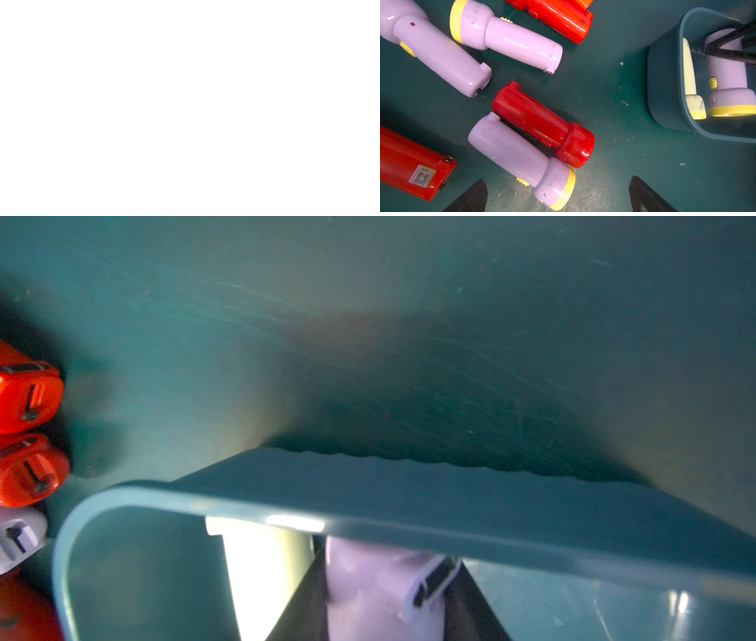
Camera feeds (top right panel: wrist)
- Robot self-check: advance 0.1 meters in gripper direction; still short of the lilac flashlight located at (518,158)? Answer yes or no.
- No.
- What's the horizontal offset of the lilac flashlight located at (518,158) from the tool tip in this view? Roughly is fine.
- Left by 0.04 meters.
